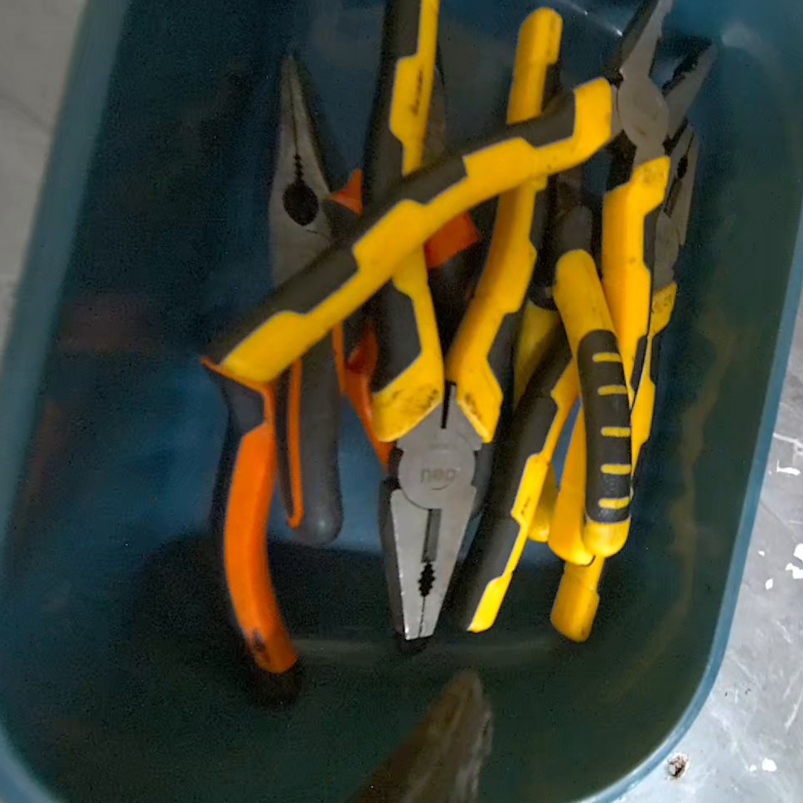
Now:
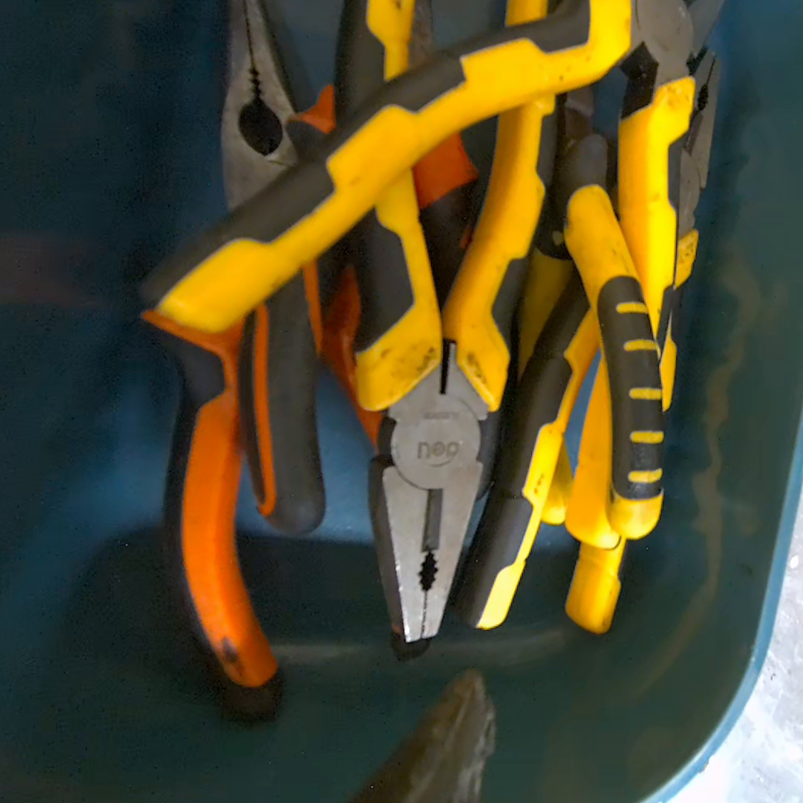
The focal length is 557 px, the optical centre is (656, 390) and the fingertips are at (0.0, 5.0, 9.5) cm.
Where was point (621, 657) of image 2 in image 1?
[602, 665]
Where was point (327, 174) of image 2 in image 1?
[352, 257]
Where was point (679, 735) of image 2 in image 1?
[646, 735]
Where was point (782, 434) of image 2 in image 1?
[741, 468]
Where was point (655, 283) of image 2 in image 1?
[630, 335]
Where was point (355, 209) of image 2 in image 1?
[374, 283]
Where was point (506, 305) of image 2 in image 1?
[501, 351]
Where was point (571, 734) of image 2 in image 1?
[551, 730]
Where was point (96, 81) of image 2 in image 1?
[175, 172]
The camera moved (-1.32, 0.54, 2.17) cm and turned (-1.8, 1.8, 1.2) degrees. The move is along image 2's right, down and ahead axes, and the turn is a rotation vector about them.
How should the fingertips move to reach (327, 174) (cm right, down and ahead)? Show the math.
Same point in image 1: (352, 257)
Lens distortion: small
Without the rotation = (352, 257) rotated by (1.8, -1.8, -1.2) degrees = (323, 243)
Parallax in y = 243 - 174 = 69 px
Pixels from centre = 243 - 390 = -147 px
Depth = (focal length * move down - pixels from centre * move ahead) / parallax = (557 * 0.54 - (-147) * 2.17) / 69 = (300.78 - (-318.99)) / 69 = 619.77 / 69 = 9.0 cm
Right of the camera ≈ -5.3 cm
Down from the camera ≈ -3.3 cm
Offset = (right, down, depth) - fingertips = (-5.3, -3.3, 9.0) - (0.0, 5.0, 9.5) = (-5.3, -8.3, -0.5) cm
Between the fingers? no
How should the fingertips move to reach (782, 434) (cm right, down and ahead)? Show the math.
Same point in image 1: (741, 468)
Lens distortion: small
Without the rotation = (741, 468) rotated by (1.8, -1.8, -1.2) degrees = (724, 448)
Parallax in x = 724 - 782 = -58 px
Pixels from centre = 724 - 656 = 68 px
Depth = (focal length * move right - pixels from centre * move ahead) / parallax = (557 * (-1.32) - 68 * 2.17) / (-58) = (-735.24 - 147.56) / (-58) = -882.8 / (-58) = 15.2 cm
Right of the camera = (x - centre x) * depth / focal length = (782 - 656) * 15.2 / 557 = 3.4 cm
Down from the camera = (y - centre y) * depth / focal length = (434 - 390) * 15.2 / 557 = 1.2 cm
Offset = (right, down, depth) - fingertips = (3.4, 1.2, 15.2) - (0.0, 5.0, 9.5) = (3.4, -3.8, 5.7) cm
Between the fingers? no
